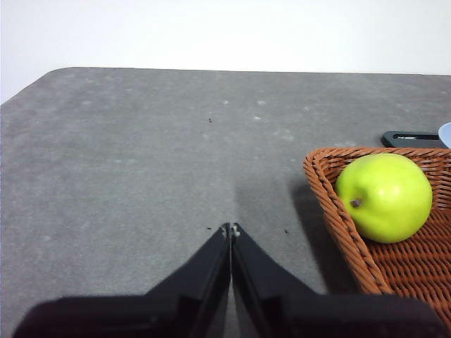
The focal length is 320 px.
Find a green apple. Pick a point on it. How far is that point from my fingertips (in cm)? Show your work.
Where the fingertips would meet: pixel (233, 246), depth: about 12.3 cm
Green apple: pixel (383, 196), depth: about 23.9 cm
Ahead = object depth - fingertip depth = 23.9 - 12.3 = 11.6 cm
Right of the fingertips: about 11.3 cm
Down from the fingertips: about -0.9 cm
Total distance = sqrt(ahead^2 + right^2 + down^2) = sqrt(11.6^2 + 11.3^2 + (-0.9)^2) = 16.2 cm
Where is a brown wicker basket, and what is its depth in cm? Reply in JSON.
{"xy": [330, 204], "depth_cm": 24.0}
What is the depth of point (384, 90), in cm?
67.8
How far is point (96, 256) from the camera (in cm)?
27.1
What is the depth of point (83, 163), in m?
0.39
